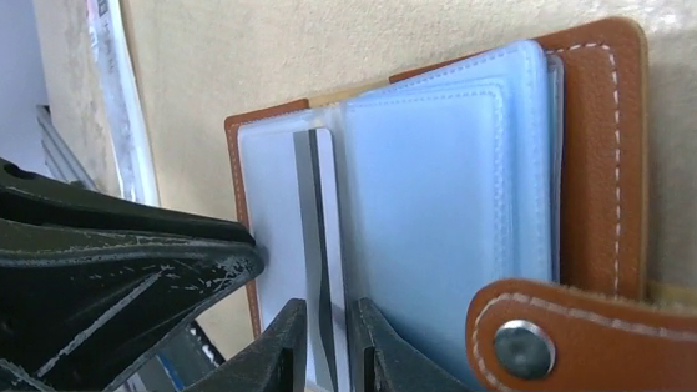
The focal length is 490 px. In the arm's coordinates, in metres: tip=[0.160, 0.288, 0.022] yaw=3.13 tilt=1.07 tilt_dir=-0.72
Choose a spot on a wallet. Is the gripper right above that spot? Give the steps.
Wallet: at (479, 186)
Where the gripper would land: (335, 306)
Gap right in the picture: about 0.054 m
Gap up in the picture: about 0.044 m
Picture right, in the arm's axes = (cos(yaw), sin(yaw)) = (cos(3.13), sin(3.13)) = (-1.000, 0.012)
Picture up, in the arm's axes = (-sin(yaw), cos(yaw)) = (-0.012, -1.000)
Move = gap right * picture right + gap up * picture up = 0.054 * (-1.000, 0.012) + 0.044 * (-0.012, -1.000) = (-0.055, -0.043) m
Target = tip + move = (0.160, 0.288) + (-0.055, -0.043) = (0.105, 0.245) m
Length of the move = sqrt((-0.055)^2 + (-0.043)^2) = 0.070 m
Lined up (within 0.02 m)? 0.070 >= 0.02, so no
